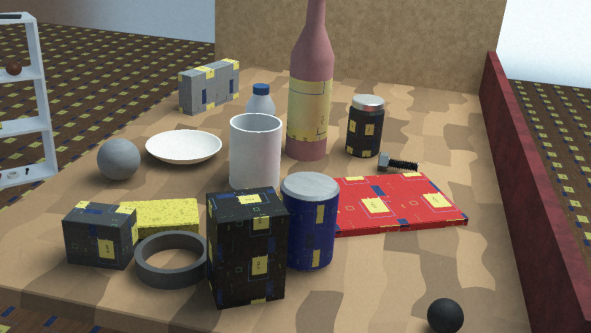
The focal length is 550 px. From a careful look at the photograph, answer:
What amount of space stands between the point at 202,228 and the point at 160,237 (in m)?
0.076

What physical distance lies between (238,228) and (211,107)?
0.665 m

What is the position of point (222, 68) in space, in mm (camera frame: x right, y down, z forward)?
(-161, -215, 1198)

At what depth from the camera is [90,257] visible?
2.202ft

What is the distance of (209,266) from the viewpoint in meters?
0.645

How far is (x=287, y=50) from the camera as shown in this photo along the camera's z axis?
4.888 feet

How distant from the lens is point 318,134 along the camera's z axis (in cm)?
97.2

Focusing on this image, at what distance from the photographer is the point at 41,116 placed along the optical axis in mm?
2700

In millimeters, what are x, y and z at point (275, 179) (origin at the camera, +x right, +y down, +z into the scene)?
(-32, 21, 879)

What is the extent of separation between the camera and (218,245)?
22.89 inches

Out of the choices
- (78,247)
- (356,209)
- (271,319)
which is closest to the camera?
(271,319)

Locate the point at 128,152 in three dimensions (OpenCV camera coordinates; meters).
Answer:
(-0.261, -0.021, 0.855)

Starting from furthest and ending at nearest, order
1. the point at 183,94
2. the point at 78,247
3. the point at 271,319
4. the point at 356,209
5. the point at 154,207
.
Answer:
1. the point at 183,94
2. the point at 356,209
3. the point at 154,207
4. the point at 78,247
5. the point at 271,319

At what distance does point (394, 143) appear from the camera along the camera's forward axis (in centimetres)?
109.1

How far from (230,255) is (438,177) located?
0.497 metres

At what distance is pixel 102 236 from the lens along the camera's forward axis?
2.150 ft

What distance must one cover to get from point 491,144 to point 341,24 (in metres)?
0.541

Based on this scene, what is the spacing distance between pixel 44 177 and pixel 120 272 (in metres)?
2.293

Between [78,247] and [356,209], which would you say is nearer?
[78,247]

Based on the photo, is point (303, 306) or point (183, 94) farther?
point (183, 94)

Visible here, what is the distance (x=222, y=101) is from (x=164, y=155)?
1.001ft

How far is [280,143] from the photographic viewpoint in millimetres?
865
